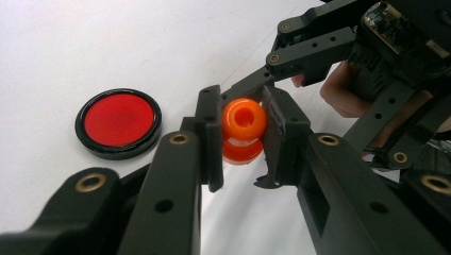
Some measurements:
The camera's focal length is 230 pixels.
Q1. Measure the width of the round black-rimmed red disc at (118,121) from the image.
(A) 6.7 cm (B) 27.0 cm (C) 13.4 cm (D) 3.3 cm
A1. A

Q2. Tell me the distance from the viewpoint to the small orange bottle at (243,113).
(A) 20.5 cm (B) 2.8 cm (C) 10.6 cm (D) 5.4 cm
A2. C

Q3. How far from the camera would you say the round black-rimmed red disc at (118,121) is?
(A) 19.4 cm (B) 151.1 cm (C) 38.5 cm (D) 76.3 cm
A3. A

